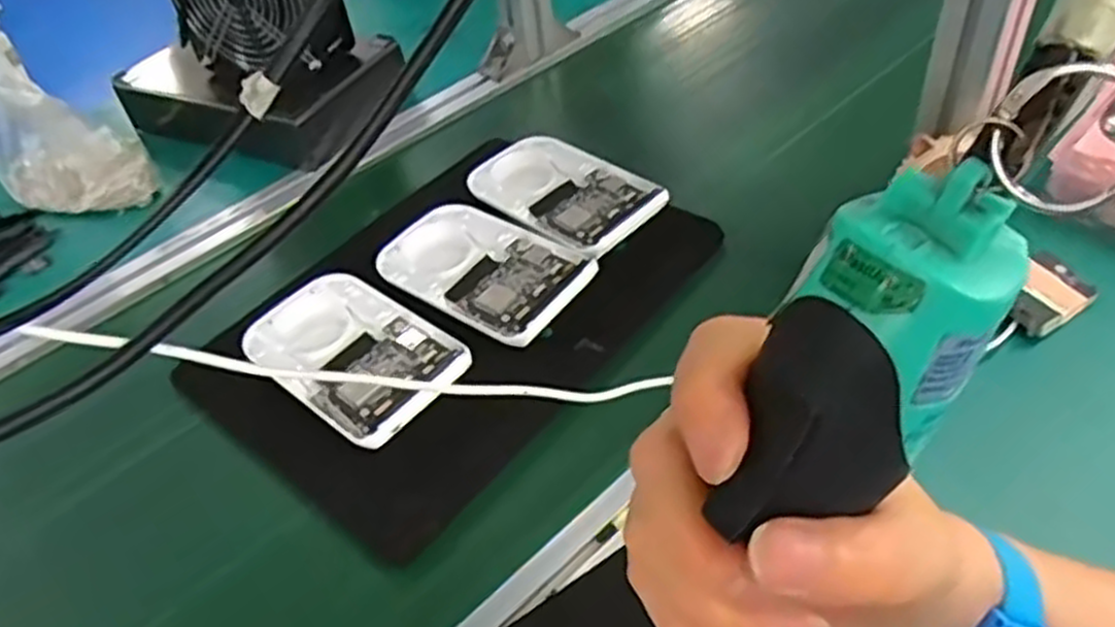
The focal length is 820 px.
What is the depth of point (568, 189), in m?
0.656
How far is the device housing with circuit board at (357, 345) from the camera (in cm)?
56.4
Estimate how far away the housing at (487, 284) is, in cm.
60.9
